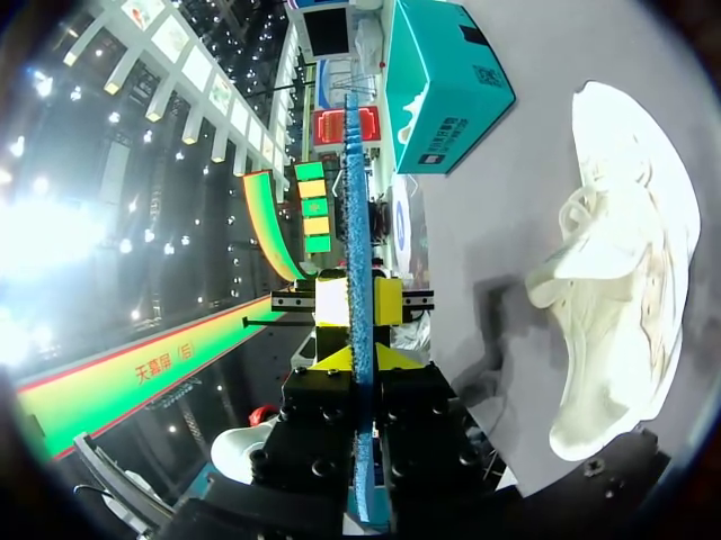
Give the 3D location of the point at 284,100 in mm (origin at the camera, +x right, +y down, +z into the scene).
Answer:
(-3250, -6353, 7702)

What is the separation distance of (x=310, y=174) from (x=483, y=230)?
27.007ft

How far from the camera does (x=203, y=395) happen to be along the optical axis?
4.508 m

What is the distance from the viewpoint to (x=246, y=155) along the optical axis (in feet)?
22.504

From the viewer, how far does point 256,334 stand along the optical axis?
22.886ft

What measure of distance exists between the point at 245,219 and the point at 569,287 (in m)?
8.506

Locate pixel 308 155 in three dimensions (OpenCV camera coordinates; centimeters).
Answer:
(-210.7, -378.7, 808.1)

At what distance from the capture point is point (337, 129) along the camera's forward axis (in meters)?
7.003

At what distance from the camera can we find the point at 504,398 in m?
0.328

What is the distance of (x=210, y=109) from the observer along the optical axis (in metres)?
4.910

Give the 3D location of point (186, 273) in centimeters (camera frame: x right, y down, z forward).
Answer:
(-462.3, 40.3, 491.9)

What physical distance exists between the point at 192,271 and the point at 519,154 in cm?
683.4

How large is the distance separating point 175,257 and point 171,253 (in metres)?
0.145

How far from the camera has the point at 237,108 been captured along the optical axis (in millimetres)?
6064

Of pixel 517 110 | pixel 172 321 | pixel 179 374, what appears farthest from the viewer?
pixel 172 321

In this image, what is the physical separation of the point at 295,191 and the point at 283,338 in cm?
508.5

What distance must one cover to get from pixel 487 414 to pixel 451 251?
432 mm

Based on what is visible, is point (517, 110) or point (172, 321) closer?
point (517, 110)

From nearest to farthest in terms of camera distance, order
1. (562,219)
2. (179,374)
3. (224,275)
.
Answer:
(562,219) < (179,374) < (224,275)

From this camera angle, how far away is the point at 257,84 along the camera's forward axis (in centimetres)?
669.5

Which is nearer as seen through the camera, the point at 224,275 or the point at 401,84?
the point at 401,84

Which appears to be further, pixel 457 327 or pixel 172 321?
pixel 172 321

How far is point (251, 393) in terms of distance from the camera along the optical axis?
6600 millimetres
